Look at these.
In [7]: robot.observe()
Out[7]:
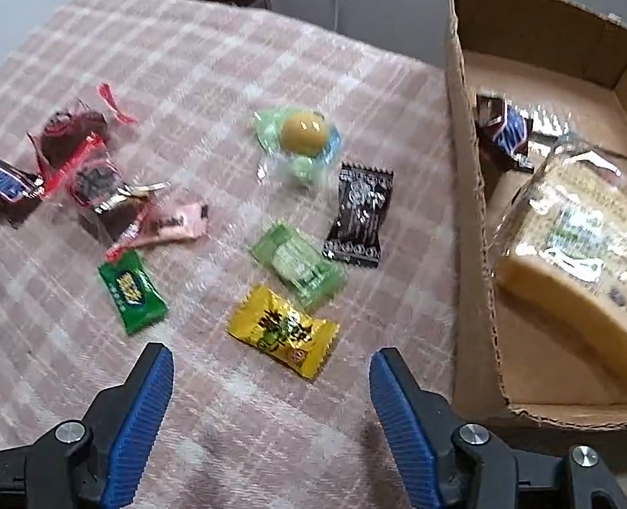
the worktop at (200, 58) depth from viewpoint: 26.4 centimetres
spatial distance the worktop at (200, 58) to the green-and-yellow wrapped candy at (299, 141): 12.0 centimetres
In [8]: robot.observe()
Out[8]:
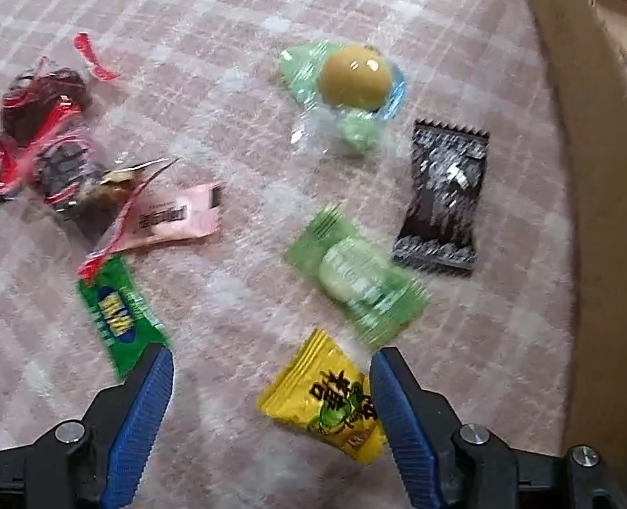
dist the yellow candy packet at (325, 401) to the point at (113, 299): 8.5 centimetres
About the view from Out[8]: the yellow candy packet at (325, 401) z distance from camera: 11.7 centimetres
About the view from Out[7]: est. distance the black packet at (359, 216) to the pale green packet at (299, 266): 3.9 centimetres
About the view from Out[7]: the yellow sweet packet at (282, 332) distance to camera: 17.9 centimetres
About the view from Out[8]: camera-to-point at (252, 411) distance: 12.5 centimetres
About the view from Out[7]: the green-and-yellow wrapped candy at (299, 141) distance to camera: 21.5 centimetres
